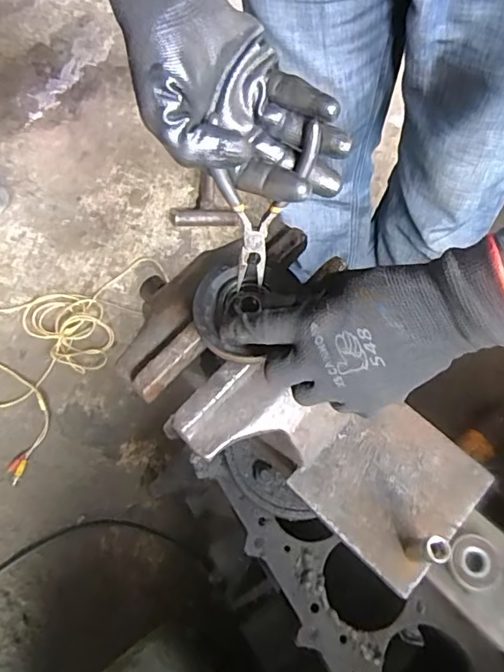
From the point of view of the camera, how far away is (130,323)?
1.046 m

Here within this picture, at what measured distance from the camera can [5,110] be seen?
125.5 centimetres

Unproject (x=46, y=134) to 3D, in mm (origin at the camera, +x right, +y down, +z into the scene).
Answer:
(-494, -484, 1221)

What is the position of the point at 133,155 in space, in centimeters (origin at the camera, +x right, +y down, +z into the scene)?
(-28.0, -42.8, 120.7)

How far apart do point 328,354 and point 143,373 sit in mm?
158

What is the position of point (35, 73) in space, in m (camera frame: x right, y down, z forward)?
(-0.553, -0.672, 1.289)

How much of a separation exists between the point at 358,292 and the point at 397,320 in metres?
0.030

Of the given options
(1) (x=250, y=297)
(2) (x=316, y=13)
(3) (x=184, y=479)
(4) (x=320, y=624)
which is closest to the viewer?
(1) (x=250, y=297)

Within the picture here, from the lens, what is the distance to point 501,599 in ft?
1.390

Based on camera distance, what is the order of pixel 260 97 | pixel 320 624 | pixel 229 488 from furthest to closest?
pixel 229 488, pixel 320 624, pixel 260 97

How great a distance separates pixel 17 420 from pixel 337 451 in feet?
2.399

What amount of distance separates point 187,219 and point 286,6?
660 millimetres

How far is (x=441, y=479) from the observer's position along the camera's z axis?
0.454 meters

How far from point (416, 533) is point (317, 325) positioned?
0.215m

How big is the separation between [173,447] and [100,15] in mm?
1165

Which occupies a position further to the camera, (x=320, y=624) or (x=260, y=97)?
(x=320, y=624)

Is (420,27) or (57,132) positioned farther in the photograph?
(57,132)

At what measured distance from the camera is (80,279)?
1093mm

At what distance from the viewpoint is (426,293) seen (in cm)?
32.3

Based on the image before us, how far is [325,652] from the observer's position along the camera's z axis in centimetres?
55.4

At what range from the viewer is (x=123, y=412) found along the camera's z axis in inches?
38.67

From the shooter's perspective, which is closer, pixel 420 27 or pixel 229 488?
pixel 420 27

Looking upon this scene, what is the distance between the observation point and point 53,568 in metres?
0.890
